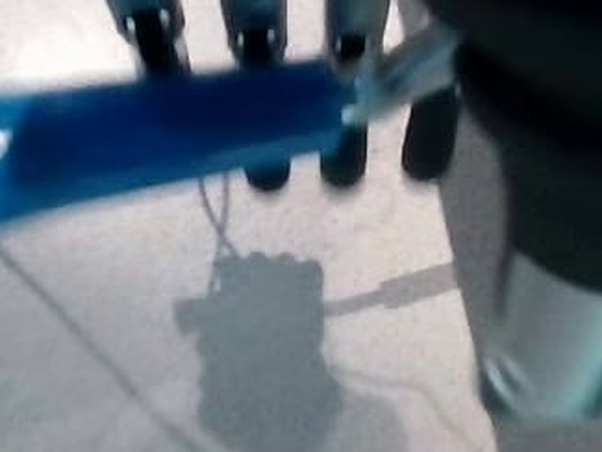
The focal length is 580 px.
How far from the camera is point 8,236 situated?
1.364 ft

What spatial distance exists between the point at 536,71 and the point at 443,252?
43.5cm

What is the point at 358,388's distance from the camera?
463mm

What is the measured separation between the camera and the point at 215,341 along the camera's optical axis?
0.439 meters

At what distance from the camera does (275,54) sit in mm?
207

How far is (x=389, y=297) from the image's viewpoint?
0.477 metres

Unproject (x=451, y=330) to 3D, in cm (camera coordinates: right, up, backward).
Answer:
(12.9, -9.0, -48.8)

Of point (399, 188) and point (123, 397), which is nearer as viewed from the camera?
point (123, 397)

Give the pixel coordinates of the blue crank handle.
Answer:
(126, 152)

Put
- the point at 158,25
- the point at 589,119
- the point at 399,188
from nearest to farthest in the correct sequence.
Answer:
the point at 589,119
the point at 158,25
the point at 399,188

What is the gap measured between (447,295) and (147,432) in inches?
10.54

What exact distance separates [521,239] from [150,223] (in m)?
0.361

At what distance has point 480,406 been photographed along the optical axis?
0.488 meters

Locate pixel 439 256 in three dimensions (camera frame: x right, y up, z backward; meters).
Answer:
(0.118, -0.026, -0.492)

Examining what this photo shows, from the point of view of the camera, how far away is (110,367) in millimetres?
420

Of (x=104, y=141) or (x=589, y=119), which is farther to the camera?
(x=104, y=141)

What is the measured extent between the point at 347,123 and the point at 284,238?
29.0cm

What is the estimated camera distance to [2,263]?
0.412 m
